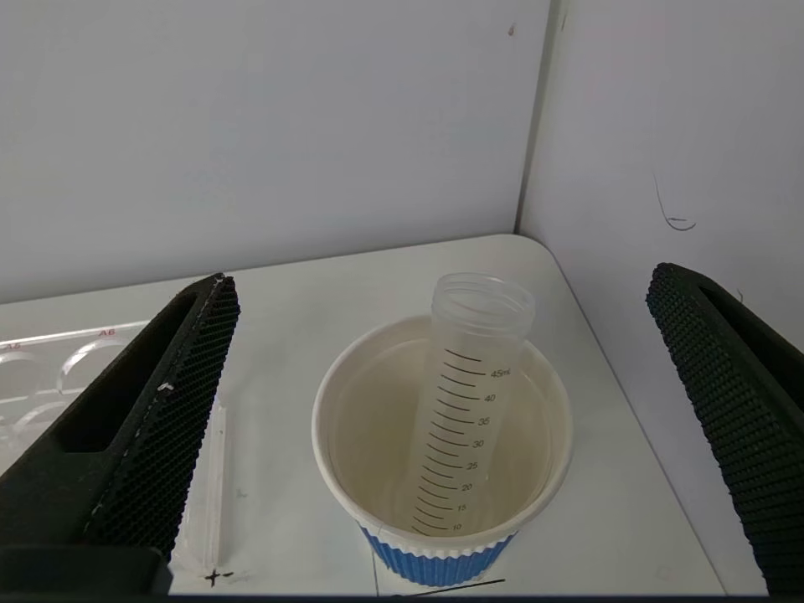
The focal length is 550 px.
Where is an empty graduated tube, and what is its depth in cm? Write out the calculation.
Position in the image: (468, 402)
Opposite edges: (419, 398), (505, 413)
Span in pixels = sqrt((505 - 419)**2 + (413 - 398)**2) = 87 px
Actual span ~ 2.8 cm
Depth = focal length * actual span / span in pixels = 550 * 2.8 / 87 = 17.7 cm
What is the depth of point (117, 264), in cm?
32.8
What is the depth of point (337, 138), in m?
0.296
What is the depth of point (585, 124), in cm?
25.9
